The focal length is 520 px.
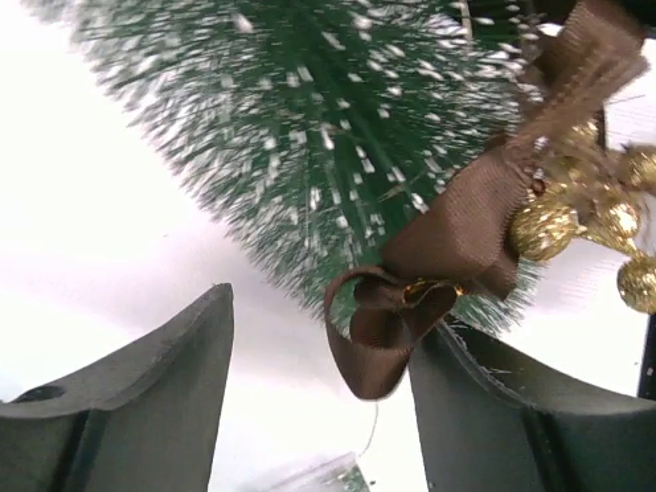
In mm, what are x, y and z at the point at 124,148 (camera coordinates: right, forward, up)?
(-169, 424, 81)

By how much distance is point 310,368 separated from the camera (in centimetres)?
38.4

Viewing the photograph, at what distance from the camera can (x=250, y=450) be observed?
37.9 cm

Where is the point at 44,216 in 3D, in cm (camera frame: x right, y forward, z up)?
(-23.5, 42.2, 2.5)

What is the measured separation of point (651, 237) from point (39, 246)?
0.475 meters

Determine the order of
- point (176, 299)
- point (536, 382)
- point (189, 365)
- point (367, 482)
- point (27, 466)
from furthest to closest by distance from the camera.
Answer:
point (176, 299)
point (367, 482)
point (189, 365)
point (536, 382)
point (27, 466)

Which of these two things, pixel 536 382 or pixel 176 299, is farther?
pixel 176 299

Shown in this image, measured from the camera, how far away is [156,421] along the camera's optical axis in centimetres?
8.4

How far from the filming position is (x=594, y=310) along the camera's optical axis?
37.3cm

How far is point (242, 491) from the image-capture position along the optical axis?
1.230ft

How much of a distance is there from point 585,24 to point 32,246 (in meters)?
0.429

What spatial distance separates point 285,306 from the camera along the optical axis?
0.392m

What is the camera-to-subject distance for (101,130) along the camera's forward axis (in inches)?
16.88

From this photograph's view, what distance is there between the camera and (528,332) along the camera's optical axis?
375 mm

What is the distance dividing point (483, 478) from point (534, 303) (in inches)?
12.71

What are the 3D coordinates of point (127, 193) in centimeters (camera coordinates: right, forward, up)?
(-16.4, 41.8, 4.3)

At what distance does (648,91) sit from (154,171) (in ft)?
1.292

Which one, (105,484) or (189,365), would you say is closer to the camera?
(105,484)

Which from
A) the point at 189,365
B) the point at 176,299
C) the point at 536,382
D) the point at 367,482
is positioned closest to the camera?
the point at 536,382

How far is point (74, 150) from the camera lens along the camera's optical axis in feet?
1.405

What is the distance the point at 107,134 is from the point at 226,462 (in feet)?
0.916

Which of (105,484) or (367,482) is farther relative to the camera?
(367,482)

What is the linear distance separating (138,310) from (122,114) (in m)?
0.164
